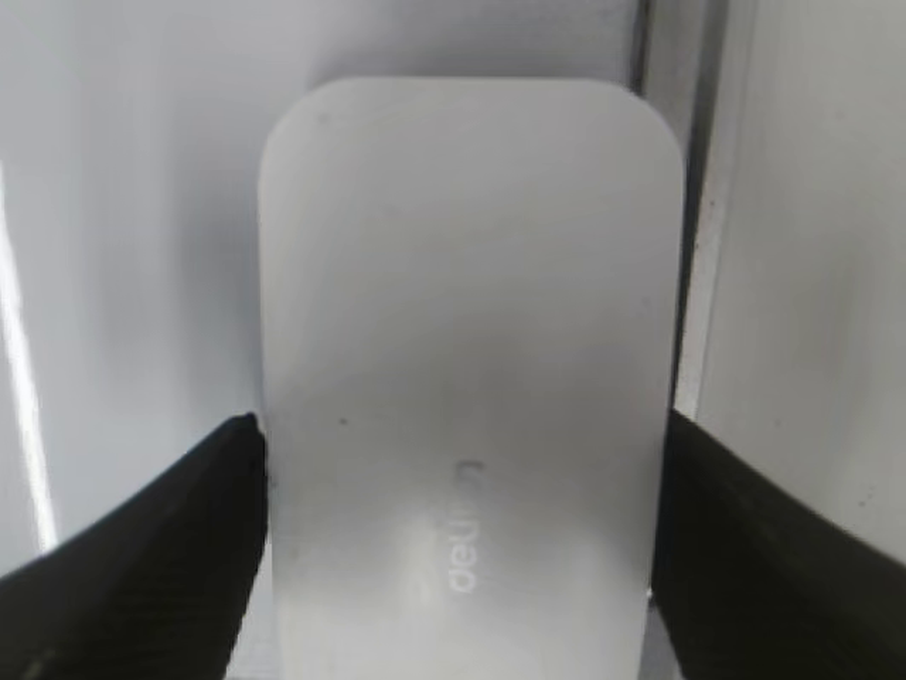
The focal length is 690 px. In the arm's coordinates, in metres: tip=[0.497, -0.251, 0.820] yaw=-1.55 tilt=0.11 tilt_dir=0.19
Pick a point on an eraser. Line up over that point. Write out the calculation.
Eraser: at (460, 384)
Going straight down, the gripper lands at: (449, 459)
Offset right in the image ≈ 0.001 m
Offset up in the image ≈ 0.020 m
Image right, in the arm's axes = (cos(yaw), sin(yaw)) = (cos(-1.55), sin(-1.55)) = (0.021, -1.000)
Image up, in the arm's axes = (-sin(yaw), cos(yaw)) = (1.000, 0.021)
Move = offset right * image right + offset up * image up = 0.001 * (0.021, -1.000) + 0.020 * (1.000, 0.021) = (0.020, -0.001) m
Goal = tip + move = (0.497, -0.251) + (0.020, -0.001) = (0.517, -0.252) m
Distance to move = sqrt(0.020^2 + (-0.001)^2) = 0.02002 m
Lined up to begin with (within 0.02 m)? 0.02002 >= 0.02, so no
